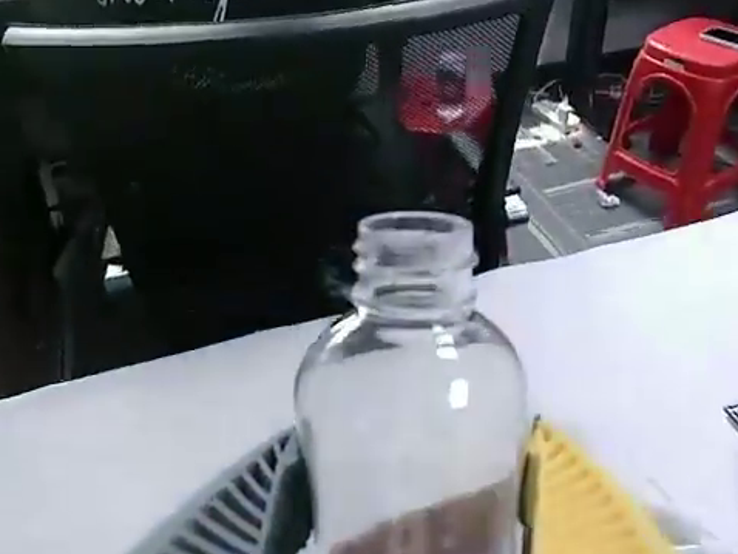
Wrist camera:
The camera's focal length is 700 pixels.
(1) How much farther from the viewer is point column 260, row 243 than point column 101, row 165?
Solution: Approx. 11.0 cm.
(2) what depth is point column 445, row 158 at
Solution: Approx. 74.9 cm.
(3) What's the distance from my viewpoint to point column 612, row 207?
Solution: Approx. 189.6 cm.
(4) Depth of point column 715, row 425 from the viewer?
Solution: Approx. 49.2 cm.
